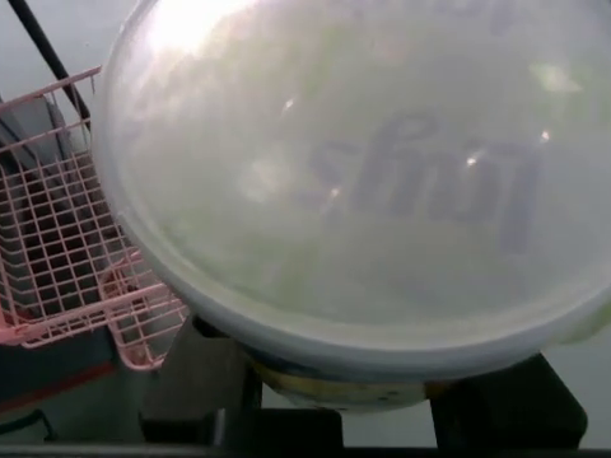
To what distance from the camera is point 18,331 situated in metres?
0.456

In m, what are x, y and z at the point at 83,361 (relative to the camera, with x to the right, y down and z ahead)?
(-0.562, 0.337, 1.044)

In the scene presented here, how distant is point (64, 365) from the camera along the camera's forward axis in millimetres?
1031

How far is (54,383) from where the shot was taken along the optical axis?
3.428ft

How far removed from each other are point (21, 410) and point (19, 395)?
0.050 metres

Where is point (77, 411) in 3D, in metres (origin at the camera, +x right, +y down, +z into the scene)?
(-0.588, 0.470, 1.059)

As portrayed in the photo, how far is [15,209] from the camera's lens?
0.595 metres

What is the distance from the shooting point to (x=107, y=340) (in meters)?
1.038

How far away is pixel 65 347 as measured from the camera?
1004 mm

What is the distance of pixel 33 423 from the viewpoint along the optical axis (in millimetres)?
1036

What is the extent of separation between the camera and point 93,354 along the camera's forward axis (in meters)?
1.043

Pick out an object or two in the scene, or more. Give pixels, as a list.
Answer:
- held can [381, 178]
